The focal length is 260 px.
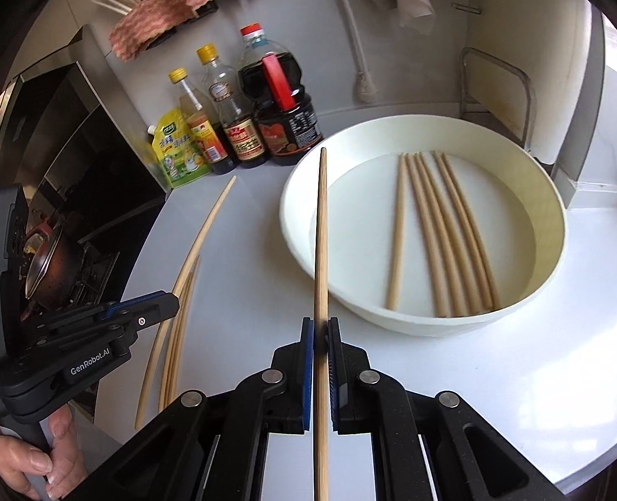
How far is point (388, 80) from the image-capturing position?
1.248 ft

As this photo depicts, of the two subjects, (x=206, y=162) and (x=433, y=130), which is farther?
(x=206, y=162)

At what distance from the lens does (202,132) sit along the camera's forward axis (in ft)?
1.371

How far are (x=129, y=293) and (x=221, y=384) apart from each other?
11.17 inches

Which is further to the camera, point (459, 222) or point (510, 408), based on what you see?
point (459, 222)

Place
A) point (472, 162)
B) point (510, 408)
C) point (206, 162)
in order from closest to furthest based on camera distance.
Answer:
1. point (510, 408)
2. point (472, 162)
3. point (206, 162)

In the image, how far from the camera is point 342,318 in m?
0.244

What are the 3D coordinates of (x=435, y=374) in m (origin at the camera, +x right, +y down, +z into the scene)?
(0.111, 0.108, 0.185)

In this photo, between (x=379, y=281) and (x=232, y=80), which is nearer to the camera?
(x=379, y=281)

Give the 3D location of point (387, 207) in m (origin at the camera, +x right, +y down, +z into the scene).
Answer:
(0.090, -0.050, 0.281)

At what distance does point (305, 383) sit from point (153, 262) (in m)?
0.437

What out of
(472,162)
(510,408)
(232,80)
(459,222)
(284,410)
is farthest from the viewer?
(232,80)

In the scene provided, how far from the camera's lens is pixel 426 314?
194 millimetres

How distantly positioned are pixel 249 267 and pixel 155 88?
46.0cm

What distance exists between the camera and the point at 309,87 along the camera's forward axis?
1.359 feet

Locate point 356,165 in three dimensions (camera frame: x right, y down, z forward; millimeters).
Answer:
(66, -120, 342)

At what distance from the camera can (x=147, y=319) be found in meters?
0.141

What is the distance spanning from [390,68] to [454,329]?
0.444 meters

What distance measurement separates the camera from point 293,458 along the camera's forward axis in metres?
0.172

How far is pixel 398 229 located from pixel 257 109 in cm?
30.0

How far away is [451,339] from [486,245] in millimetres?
101

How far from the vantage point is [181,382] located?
248mm

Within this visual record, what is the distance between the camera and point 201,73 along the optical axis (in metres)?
0.374
